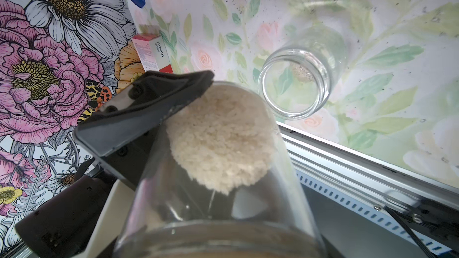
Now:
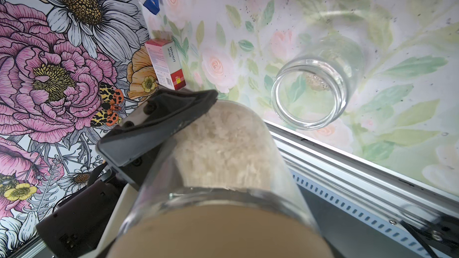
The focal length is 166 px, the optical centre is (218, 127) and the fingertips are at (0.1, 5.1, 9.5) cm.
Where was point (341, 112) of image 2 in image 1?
[324, 101]
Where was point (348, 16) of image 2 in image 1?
[331, 7]
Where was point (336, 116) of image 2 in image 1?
[320, 105]
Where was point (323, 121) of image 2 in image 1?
[307, 111]
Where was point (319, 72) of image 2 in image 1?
[303, 61]
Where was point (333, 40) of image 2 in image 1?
[318, 30]
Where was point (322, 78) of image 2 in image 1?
[307, 68]
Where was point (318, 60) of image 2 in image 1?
[303, 50]
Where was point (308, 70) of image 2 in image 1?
[293, 59]
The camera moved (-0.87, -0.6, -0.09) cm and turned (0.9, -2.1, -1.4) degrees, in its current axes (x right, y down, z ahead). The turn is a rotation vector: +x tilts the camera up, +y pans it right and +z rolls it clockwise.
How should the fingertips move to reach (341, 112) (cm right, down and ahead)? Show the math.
Same point in image 1: (324, 101)
Lens distortion: small
Corrected for the turn = (324, 101) rotated by (-0.9, 2.1, 1.4) degrees = (333, 106)
Parallax in x = 333 - 341 = -8 px, too small to triangulate
Estimated depth ≈ 18.1 cm
Right of the camera = (x - centre x) * depth / focal length = (341 - 218) * 18.1 / 166 = 13.4 cm
Down from the camera = (y - centre y) * depth / focal length = (112 - 127) * 18.1 / 166 = -1.6 cm
Offset = (right, down, depth) - fingertips = (13.4, -1.6, 18.1) - (0.1, 5.1, 9.5) = (13.3, -6.7, 8.6) cm
Would the fingertips close on that exact spot? no
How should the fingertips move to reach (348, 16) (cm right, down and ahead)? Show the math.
Same point in image 1: (331, 7)
Lens distortion: small
Corrected for the turn = (331, 7) rotated by (-0.9, 2.1, 1.4) degrees = (342, 11)
Parallax in x = 342 - 348 = -6 px, too small to triangulate
Estimated depth ≈ 20.6 cm
Right of the camera ≈ 16.1 cm
Down from the camera ≈ -12.8 cm
Offset = (right, down, depth) - fingertips = (16.1, -12.8, 20.6) - (0.1, 5.1, 9.5) = (16.0, -17.9, 11.1) cm
Would the fingertips close on that exact spot? no
